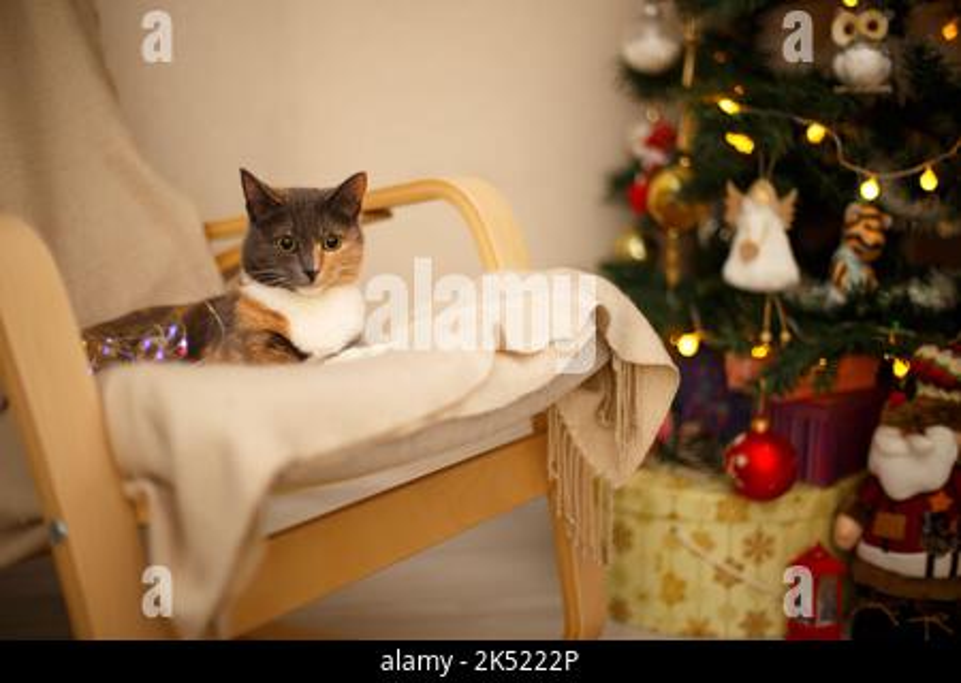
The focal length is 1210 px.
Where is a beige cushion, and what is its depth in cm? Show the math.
Pixel: (428, 453)
Edges: (265, 526), (607, 359)
Span in the image = √((607 − 265)² + (526 − 359)²) = 381 px
Actual span ≈ 41.6 cm
Depth = focal length × actual span / span in the image = 1210 × 41.6 / 381 = 132.1 cm
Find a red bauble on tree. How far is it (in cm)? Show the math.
Pixel: (761, 462)
Edges: (750, 427), (774, 498)
Span in the image = √((774 − 750)² + (498 − 427)²) = 75 px
Actual span ≈ 10.7 cm
Depth = focal length × actual span / span in the image = 1210 × 10.7 / 75 = 172.6 cm
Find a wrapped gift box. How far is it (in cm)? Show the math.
Pixel: (710, 553)
Edges: (609, 573), (829, 530)
Span in the image = √((829 − 609)² + (573 − 530)²) = 224 px
Actual span ≈ 33.2 cm
Depth = focal length × actual span / span in the image = 1210 × 33.2 / 224 = 179.3 cm
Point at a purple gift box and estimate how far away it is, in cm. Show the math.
Pixel: (829, 432)
Edges: (793, 445), (883, 406)
Span in the image = √((883 − 793)² + (445 − 406)²) = 98 px
Actual span ≈ 14.8 cm
Depth = focal length × actual span / span in the image = 1210 × 14.8 / 98 = 182.7 cm
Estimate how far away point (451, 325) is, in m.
1.350
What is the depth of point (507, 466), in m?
1.509
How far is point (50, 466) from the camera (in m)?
1.158
